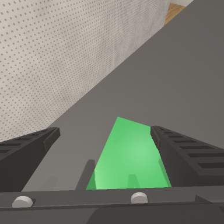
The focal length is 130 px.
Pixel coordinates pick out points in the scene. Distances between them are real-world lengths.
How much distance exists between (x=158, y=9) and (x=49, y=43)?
637 mm

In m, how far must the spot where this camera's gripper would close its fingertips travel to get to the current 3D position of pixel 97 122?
0.079

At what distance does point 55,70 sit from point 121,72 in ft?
0.617

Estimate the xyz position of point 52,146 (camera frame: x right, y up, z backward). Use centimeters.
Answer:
(-6.9, -4.2, -16.8)

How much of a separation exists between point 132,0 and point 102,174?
556 millimetres

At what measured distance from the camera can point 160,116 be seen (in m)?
0.190

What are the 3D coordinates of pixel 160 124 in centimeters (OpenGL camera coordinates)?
(6.8, -1.8, -18.2)

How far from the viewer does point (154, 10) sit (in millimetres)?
633

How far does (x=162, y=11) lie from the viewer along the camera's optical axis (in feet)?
2.365

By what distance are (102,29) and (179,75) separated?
0.290m

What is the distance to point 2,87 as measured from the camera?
274 mm

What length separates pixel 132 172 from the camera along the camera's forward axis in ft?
0.473

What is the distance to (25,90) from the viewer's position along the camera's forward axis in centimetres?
31.3

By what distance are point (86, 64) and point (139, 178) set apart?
376mm

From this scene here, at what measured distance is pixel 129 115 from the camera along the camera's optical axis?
192 millimetres

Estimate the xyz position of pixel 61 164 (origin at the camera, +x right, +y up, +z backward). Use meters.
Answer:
(-0.055, -0.059, -0.155)

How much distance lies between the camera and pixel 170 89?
22.3 centimetres

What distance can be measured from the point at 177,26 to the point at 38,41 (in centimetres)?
36.0

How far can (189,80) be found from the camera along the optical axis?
0.772ft
